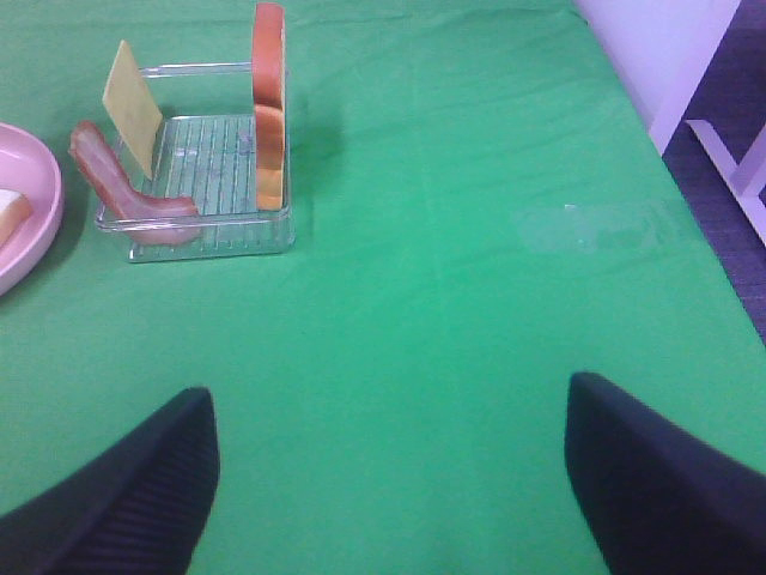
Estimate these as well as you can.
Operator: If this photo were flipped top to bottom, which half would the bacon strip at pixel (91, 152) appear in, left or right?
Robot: Left
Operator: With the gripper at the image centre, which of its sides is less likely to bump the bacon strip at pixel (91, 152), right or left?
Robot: Right
